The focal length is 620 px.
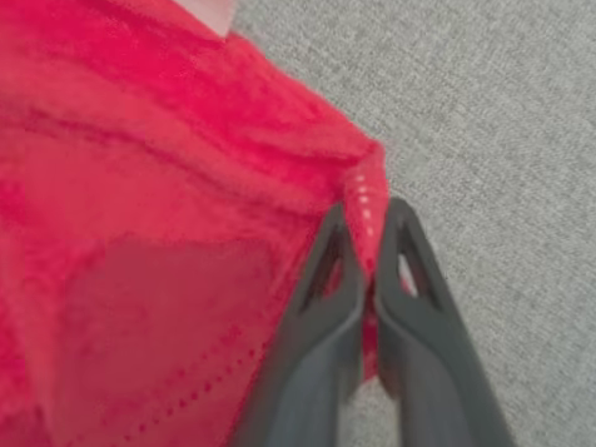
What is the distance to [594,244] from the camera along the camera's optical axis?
167 millimetres

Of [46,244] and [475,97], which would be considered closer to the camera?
[46,244]

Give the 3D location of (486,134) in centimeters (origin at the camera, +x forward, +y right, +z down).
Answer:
(16.1, 5.0, -2.4)

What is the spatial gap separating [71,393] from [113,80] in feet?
0.216

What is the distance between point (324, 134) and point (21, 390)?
0.266ft

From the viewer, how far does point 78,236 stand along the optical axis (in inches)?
5.33

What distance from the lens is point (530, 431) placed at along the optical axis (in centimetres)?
15.9

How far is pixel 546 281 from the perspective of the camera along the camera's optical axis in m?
0.162

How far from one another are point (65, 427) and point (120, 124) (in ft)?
0.207

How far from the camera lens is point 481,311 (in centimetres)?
15.8

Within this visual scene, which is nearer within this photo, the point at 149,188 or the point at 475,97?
the point at 149,188

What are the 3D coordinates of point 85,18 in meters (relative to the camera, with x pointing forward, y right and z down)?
(0.134, -0.046, -0.045)

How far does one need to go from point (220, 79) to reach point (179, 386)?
0.067 metres

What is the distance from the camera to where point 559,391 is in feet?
0.530

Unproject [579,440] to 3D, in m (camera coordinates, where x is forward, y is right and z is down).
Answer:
(0.162, 0.074, 0.057)

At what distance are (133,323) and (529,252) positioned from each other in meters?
0.100

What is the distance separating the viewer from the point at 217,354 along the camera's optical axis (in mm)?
138

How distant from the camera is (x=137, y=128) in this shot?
0.137 m

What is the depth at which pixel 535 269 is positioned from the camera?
0.162 meters

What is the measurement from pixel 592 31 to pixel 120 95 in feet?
0.436
